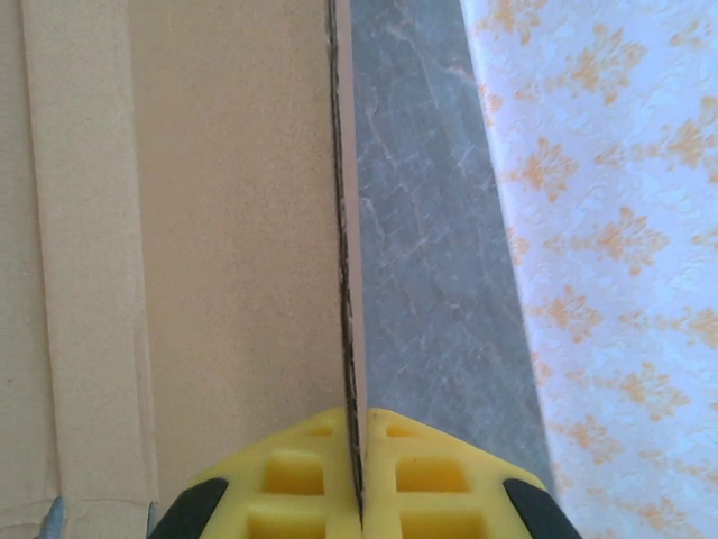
distance from camera to point (539, 33) (cm)? Tell me briefly. Somewhere near 36.8 cm.
distance from camera to point (691, 509) (cm)? Tell me briefly. Somewhere near 40.0 cm.
distance from camera to point (495, 294) (cm)? Tell me briefly. Somewhere near 41.7 cm.
distance from camera to point (490, 337) (cm)? Tell me briefly. Somewhere near 41.5 cm.
distance from camera to point (0, 140) (cm)? Tell me briefly. Somewhere near 18.8 cm.
